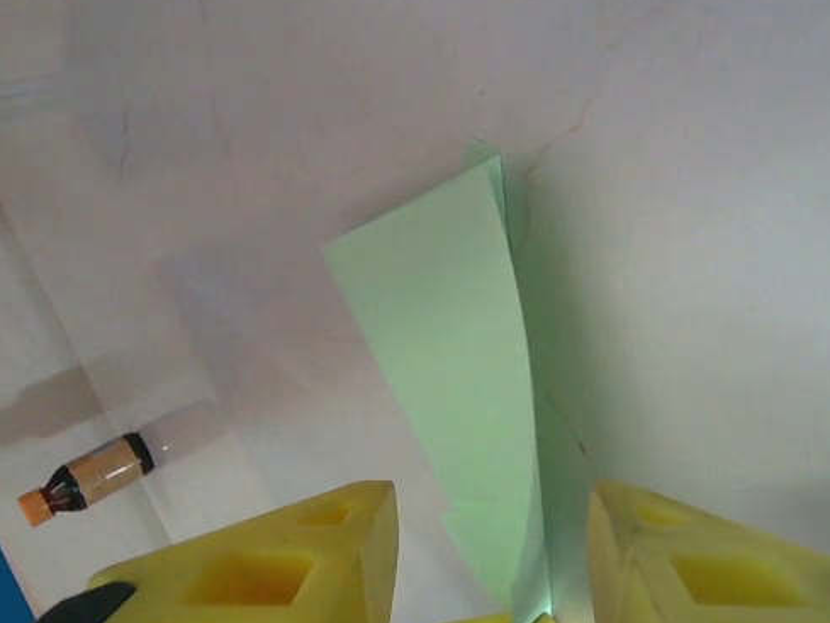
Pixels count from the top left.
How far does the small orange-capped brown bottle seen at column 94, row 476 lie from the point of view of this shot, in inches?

22.6 inches

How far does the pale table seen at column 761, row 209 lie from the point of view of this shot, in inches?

4.9 inches

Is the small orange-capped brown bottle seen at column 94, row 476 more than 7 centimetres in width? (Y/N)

N

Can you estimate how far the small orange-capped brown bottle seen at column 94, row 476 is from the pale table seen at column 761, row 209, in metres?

0.623 metres

